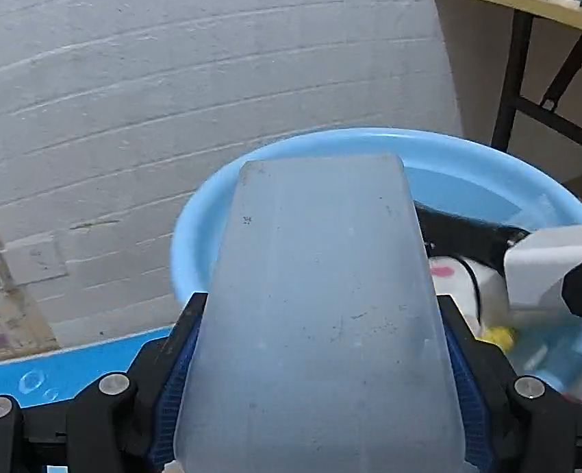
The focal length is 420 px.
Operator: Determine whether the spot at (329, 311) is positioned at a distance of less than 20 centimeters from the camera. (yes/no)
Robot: Yes
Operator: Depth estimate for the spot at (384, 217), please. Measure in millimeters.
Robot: About 115 millimeters
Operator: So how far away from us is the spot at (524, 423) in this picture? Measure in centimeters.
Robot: About 6.5 centimeters
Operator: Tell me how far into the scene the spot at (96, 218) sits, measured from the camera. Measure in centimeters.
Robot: About 69.9 centimeters
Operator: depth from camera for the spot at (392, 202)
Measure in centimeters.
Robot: About 12.0 centimeters
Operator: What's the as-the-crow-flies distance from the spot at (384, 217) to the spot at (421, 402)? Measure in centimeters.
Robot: About 5.3 centimeters
